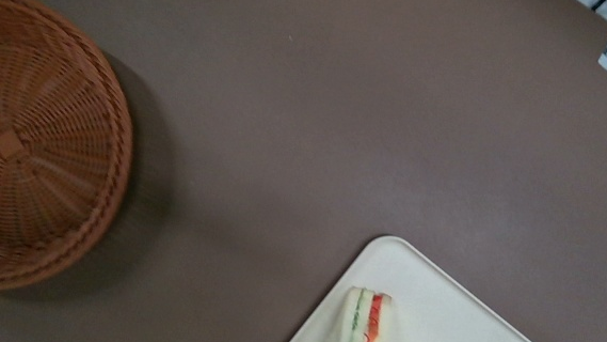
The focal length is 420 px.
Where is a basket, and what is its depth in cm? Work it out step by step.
Location: (53, 160)
Edges: (66, 20), (66, 267)
Span in pixels = 267 - 20 = 247 px
Actual span ≈ 24.0 cm
Distance = focal length · actual span / span in pixels = 420 · 24.0 / 247 = 40.8 cm
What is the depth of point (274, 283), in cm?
46.9
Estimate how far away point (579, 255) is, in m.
0.47
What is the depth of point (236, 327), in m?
0.47
